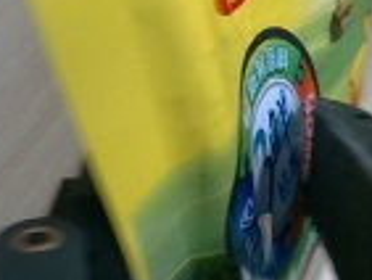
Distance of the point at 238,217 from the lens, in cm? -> 8.8
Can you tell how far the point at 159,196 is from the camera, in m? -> 0.076
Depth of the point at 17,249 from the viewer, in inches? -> 2.8
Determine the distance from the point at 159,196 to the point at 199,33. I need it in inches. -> 0.9
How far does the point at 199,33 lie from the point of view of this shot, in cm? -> 6.8
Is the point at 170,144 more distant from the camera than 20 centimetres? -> nope
